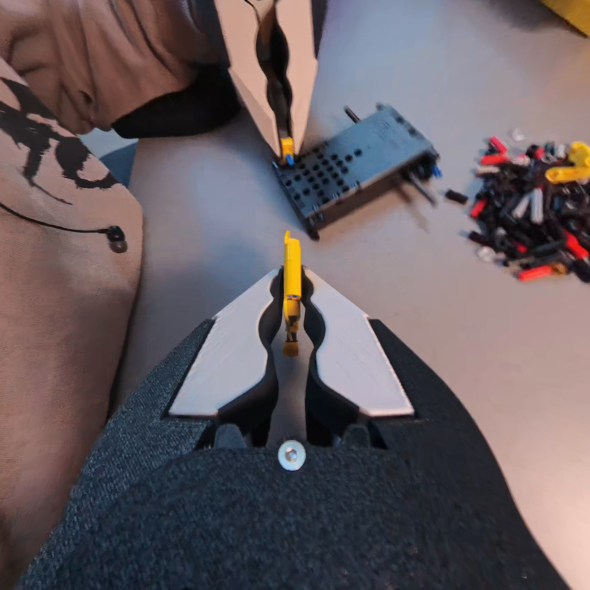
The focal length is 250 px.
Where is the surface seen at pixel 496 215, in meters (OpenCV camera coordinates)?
(0.136, -0.054, 0.167)

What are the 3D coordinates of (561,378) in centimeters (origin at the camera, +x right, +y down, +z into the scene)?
(14.5, 4.5, 13.4)

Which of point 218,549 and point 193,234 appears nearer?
point 218,549

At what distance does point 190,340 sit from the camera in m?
0.085

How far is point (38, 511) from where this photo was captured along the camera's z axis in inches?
5.27

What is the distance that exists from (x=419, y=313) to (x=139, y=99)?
1.181 feet

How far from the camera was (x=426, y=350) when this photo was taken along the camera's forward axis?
154 mm

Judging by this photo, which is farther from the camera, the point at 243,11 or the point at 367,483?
the point at 243,11

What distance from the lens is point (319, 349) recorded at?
0.082m

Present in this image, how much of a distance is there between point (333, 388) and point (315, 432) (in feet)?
0.334

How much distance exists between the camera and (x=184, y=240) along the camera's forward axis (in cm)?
23.1

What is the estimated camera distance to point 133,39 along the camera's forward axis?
0.242 metres

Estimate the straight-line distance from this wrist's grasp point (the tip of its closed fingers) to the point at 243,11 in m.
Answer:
0.183

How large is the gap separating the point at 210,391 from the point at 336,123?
0.263m

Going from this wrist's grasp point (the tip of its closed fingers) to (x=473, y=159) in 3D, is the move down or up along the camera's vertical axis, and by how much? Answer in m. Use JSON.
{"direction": "up", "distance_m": 0.091}

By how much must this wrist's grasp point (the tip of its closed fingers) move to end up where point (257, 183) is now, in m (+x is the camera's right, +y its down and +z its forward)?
(-0.035, -0.091, 0.082)

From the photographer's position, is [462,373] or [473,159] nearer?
[462,373]

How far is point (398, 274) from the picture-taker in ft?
0.573

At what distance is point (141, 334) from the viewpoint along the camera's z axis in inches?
8.13

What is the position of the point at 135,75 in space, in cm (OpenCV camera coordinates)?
(-16.7, -22.9, 25.9)

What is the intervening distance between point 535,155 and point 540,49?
124 millimetres

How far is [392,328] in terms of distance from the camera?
0.536ft

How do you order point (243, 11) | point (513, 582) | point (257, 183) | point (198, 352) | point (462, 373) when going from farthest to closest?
point (257, 183) > point (243, 11) > point (462, 373) > point (198, 352) > point (513, 582)

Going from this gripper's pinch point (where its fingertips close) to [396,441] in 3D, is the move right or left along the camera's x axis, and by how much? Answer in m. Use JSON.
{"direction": "right", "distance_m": 0.024}

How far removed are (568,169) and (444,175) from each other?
0.069m

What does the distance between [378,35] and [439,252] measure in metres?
0.267

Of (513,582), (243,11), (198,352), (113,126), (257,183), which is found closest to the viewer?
(513,582)
